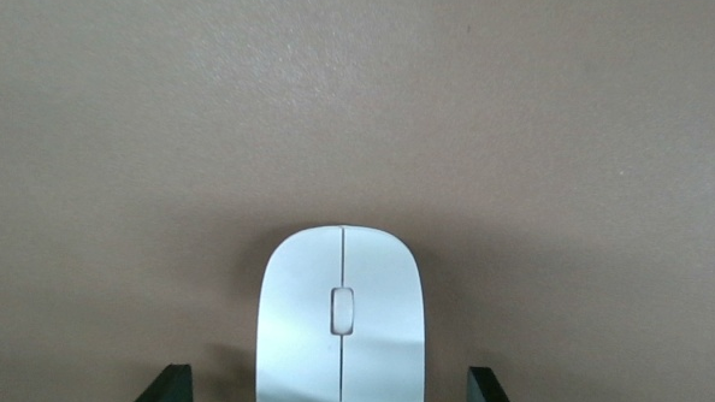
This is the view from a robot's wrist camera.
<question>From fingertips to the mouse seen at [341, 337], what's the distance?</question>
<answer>0.016 meters</answer>
